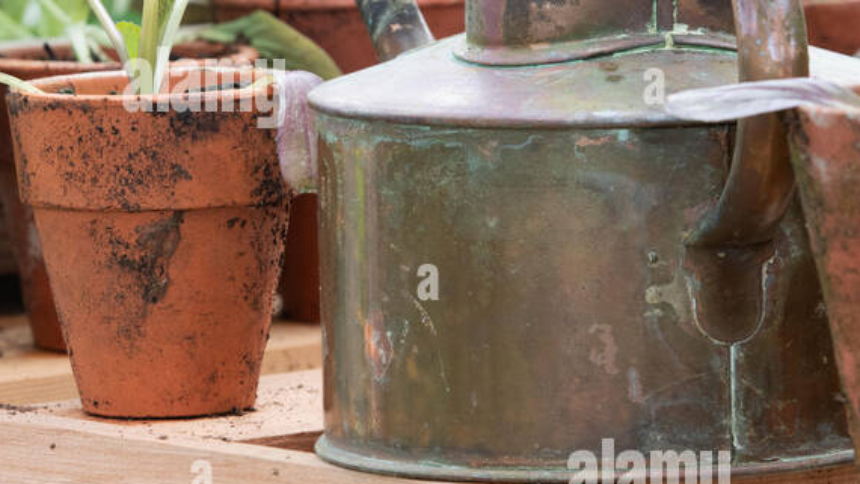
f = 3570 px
Prompt: Can you tell how far the terracotta pot @ column 156, row 237 is from the camera?
(A) 1.105 m
(B) 0.517 m
Response: (A) 1.105 m

Prompt: how far is the copper watering can @ column 548, row 156 from the terracotta pot @ column 156, row 237 in real life
(A) 0.262 m
(B) 0.151 m
Response: (B) 0.151 m

Prompt: Tell me how far into the scene the copper watering can sits, measured from the camera.
(A) 2.211 m
(B) 1.007 m
(C) 0.459 m
(D) 0.209 m
Response: (B) 1.007 m

Prompt: What's the range from the camera to the surface at column 494, row 394?
(A) 1.023 m
(B) 1.932 m
(C) 0.542 m
Response: (A) 1.023 m

Prompt: How far off is the surface at column 494, row 394 from the surface at column 408, row 389?
(A) 0.058 m
(B) 0.027 m
Response: (B) 0.027 m

Prompt: does the surface at column 402, row 133 exceed 0.42 m in distance from the camera
(A) Yes
(B) No
Response: (A) Yes

Prompt: Estimate the camera's range to the surface at column 408, row 389.
(A) 1.580 m
(B) 1.035 m
(C) 2.412 m
(D) 3.683 m
Response: (B) 1.035 m

Prompt: How far is the surface at column 53, row 469 away from the surface at column 402, row 133?
(A) 0.087 m
(B) 0.181 m
Response: (B) 0.181 m

